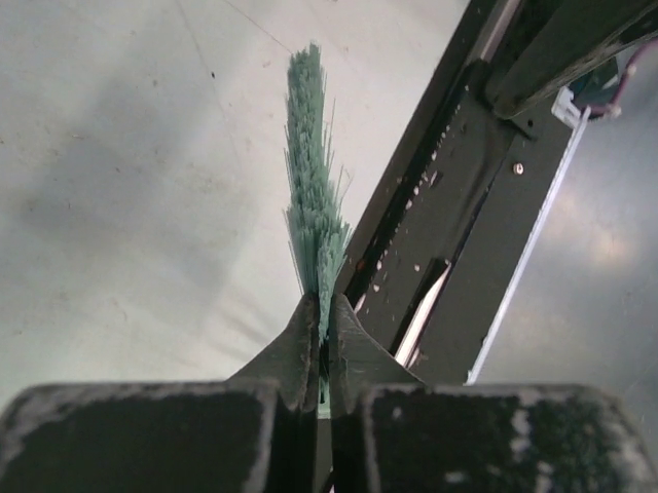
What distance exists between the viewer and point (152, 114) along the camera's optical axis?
0.926ft

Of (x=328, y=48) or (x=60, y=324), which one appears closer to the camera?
(x=60, y=324)

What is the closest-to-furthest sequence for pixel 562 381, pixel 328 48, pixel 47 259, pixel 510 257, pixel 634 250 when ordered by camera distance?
1. pixel 47 259
2. pixel 328 48
3. pixel 510 257
4. pixel 562 381
5. pixel 634 250

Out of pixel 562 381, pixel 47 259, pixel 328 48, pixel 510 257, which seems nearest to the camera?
pixel 47 259

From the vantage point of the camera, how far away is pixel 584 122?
41.3cm

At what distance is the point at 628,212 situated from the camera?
43.5 cm

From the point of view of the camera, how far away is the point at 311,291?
0.435ft

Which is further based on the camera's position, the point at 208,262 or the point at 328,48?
the point at 328,48

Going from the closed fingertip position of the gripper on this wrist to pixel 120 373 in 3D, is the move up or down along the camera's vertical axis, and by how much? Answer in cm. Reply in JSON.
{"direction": "down", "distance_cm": 6.1}

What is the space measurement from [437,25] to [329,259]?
0.308 meters

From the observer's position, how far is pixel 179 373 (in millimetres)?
288

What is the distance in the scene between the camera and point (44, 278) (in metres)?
0.261

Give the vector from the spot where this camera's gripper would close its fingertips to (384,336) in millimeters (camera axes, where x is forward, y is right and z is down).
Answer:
(191, 42, 51)

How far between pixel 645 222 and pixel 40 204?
52.6 cm

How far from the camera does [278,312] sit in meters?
0.312

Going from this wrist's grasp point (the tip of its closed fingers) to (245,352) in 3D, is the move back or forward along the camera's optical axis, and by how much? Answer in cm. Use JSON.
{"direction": "forward", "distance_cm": 15.4}

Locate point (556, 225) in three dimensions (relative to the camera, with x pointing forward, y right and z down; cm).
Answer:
(40.1, 20.9, -1.9)

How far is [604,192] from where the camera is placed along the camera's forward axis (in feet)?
1.387

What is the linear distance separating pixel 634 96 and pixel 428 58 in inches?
9.52

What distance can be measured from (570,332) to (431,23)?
30.2 centimetres

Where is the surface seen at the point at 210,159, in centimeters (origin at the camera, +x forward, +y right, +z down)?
(29.5, -7.9, -5.8)

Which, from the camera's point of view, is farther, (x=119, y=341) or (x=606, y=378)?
(x=606, y=378)

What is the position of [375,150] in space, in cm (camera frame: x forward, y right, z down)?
(33.9, 3.6, -7.4)

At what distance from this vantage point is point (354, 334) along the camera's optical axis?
10.1 cm

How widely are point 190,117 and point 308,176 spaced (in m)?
0.184

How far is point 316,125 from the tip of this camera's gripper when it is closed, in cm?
6.2

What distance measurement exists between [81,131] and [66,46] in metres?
0.051
